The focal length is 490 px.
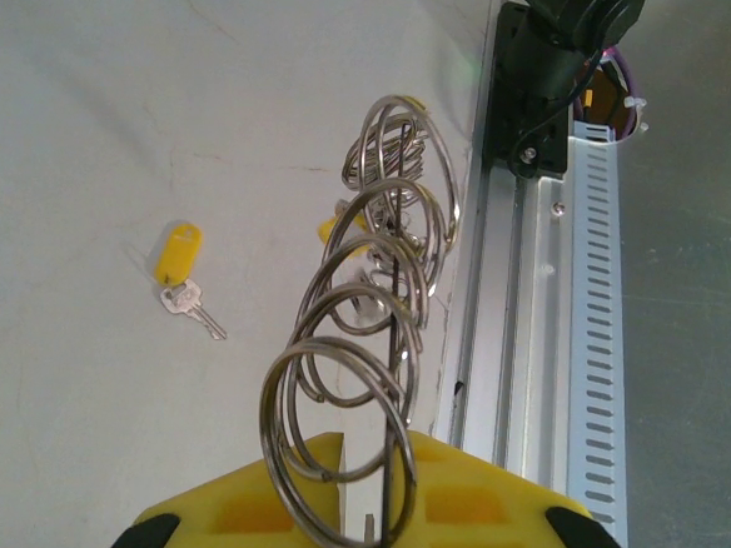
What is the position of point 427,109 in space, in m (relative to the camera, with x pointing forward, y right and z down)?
(0.424, 0.053, -0.141)

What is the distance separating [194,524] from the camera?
0.200ft

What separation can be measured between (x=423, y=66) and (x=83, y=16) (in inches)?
11.77

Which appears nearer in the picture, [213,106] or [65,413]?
[65,413]

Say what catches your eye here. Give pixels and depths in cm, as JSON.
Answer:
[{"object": "bench", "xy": [80, 101], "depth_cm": 37.9}, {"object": "yellow tag", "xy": [180, 255], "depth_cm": 33.3}]

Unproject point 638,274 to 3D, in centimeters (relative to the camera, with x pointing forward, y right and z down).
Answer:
(38.4, 21.2, 0.1)

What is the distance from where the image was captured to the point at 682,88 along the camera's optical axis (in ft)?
1.577

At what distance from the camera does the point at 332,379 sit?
0.317 meters

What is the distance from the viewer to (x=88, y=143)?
365 millimetres

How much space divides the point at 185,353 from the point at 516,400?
0.219 meters

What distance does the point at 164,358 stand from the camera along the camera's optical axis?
0.308m

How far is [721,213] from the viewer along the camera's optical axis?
421mm

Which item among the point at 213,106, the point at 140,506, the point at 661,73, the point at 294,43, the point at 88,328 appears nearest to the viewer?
the point at 140,506

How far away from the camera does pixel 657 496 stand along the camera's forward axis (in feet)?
1.040

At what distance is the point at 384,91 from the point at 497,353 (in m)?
0.240

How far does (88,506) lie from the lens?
26.9 cm

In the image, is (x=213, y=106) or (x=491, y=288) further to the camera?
(x=213, y=106)

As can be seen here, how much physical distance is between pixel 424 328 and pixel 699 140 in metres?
0.329
